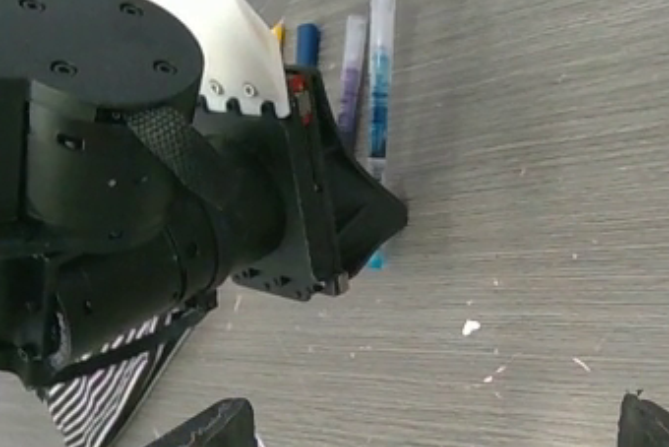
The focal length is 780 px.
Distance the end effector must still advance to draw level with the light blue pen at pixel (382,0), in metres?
0.332

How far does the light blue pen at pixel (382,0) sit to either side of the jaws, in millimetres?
left 30

